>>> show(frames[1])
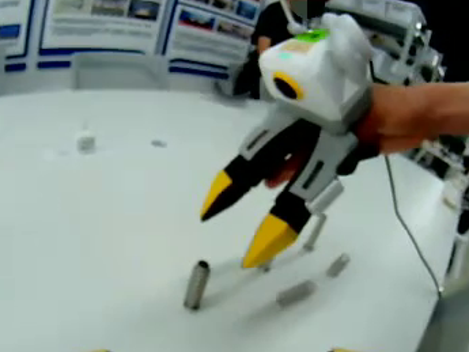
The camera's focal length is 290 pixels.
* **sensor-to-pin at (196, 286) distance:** 24 centimeters
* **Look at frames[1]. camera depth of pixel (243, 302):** 28 centimeters
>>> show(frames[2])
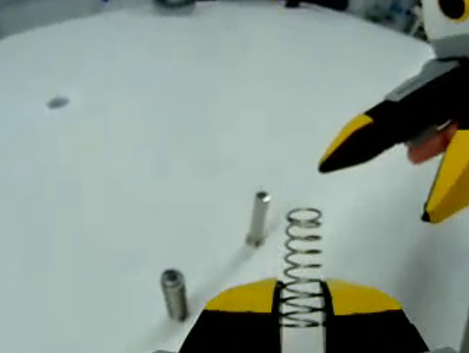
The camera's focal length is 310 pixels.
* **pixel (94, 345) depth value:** 19 centimeters
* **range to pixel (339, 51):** 83 centimeters
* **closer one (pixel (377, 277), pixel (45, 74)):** Pixel (377, 277)
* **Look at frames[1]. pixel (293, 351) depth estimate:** 24 centimeters
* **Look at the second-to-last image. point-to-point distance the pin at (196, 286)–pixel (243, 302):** 7 centimeters
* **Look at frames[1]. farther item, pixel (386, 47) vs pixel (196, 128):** Pixel (386, 47)
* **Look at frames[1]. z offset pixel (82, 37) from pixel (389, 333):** 145 centimeters
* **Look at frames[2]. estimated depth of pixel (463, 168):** 10 centimeters
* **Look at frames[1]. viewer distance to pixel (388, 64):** 236 centimeters
